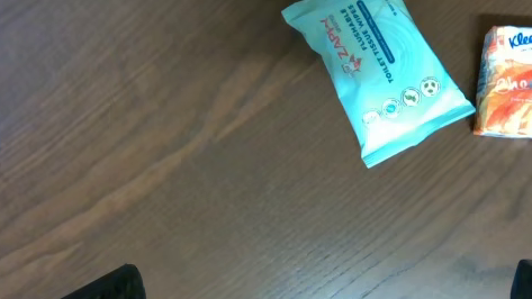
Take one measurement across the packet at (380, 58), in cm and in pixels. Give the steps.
True size ≈ 6.9 cm
Edges: (335, 84), (422, 36)
Size in pixels = √((422 − 335)² + (84 − 36)²) = 99 px
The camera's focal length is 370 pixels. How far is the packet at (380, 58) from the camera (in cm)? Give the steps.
Depth = focal length × true size / size in pixels = 370 × 6.9 / 99 = 25.8 cm
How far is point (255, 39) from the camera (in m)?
0.288
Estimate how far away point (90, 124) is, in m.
0.300
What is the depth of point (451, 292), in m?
0.270
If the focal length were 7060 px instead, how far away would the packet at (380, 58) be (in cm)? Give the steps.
Depth = focal length × true size / size in pixels = 7060 × 6.9 / 99 = 492.1 cm
